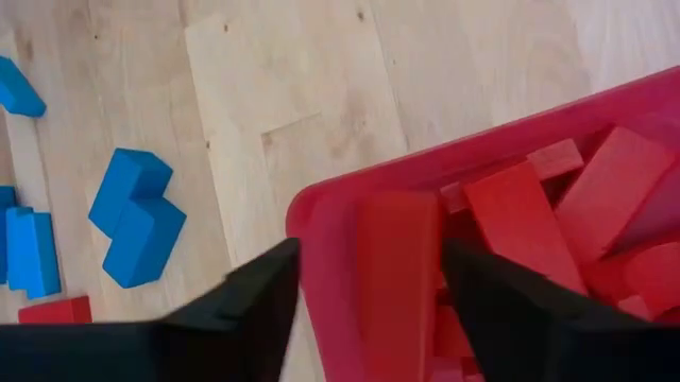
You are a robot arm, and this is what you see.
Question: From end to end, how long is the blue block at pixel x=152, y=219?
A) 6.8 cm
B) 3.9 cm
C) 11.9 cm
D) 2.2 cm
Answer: A

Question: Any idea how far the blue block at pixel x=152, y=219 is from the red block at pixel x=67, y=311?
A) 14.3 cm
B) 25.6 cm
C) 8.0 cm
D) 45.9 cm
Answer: A

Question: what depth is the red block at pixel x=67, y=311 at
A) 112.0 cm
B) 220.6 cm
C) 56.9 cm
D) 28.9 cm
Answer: D

